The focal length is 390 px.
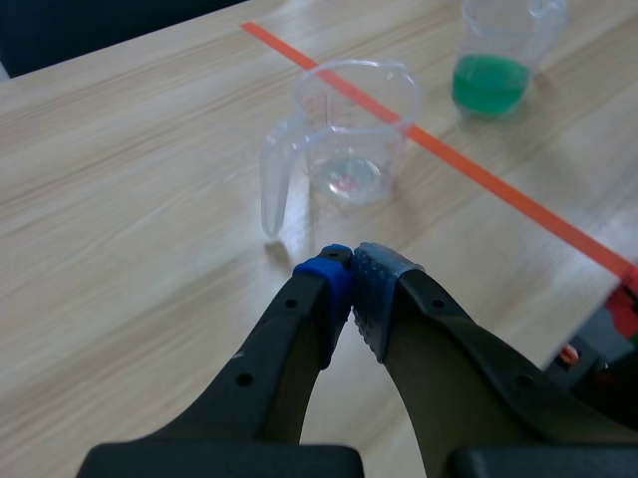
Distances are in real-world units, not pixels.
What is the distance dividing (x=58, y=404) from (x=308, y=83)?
0.908 feet

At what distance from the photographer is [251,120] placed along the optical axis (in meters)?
0.404

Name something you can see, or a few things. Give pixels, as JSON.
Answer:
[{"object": "clear cup", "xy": [348, 129]}]

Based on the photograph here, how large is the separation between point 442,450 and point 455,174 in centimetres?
31.1

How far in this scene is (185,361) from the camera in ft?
0.825

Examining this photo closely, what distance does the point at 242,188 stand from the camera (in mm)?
344

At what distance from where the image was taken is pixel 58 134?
1.287 ft

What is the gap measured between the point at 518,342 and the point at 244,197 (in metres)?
0.238

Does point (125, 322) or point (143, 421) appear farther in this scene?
point (125, 322)

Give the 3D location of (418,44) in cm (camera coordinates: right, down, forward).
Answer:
(12.4, -26.1, 50.0)

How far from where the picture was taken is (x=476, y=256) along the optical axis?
30.0 cm

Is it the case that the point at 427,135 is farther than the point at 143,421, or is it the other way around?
the point at 427,135

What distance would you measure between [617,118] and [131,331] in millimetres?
499

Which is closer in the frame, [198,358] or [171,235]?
[198,358]

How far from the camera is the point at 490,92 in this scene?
0.389 meters

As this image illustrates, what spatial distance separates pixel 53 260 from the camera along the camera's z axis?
30.0 cm

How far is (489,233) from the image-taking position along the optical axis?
0.314 metres

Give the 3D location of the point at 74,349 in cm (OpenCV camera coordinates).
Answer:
(-16.4, 6.8, 25.6)
